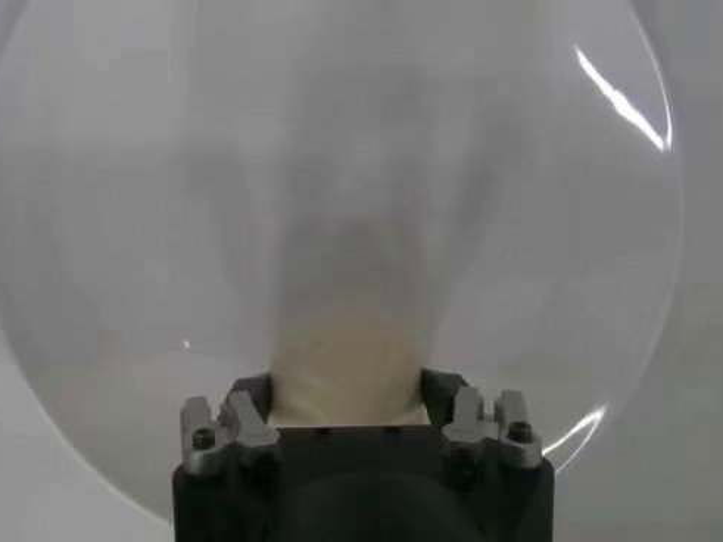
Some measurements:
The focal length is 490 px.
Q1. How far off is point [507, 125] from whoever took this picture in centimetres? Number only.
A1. 24.2

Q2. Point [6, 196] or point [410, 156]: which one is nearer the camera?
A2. point [6, 196]

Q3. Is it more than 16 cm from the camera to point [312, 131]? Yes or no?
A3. Yes.

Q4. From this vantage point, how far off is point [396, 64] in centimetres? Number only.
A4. 23.3

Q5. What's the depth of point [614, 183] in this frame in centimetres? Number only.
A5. 24.2

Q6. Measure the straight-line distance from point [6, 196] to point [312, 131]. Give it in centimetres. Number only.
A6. 13.6

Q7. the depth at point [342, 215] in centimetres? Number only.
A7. 23.9

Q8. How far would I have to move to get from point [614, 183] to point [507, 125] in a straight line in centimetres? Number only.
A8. 5.9

